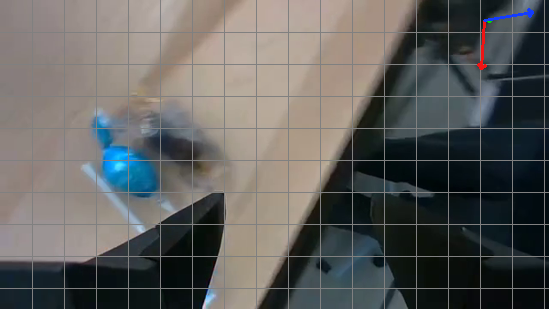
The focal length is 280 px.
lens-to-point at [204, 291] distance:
8.4 centimetres.
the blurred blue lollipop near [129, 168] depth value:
12.5 centimetres.
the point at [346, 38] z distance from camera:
18.5 centimetres.
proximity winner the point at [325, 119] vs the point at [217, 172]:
The point at [217, 172].
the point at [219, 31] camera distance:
14.5 centimetres.
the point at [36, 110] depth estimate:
11.5 centimetres.
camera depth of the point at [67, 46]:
11.6 centimetres.
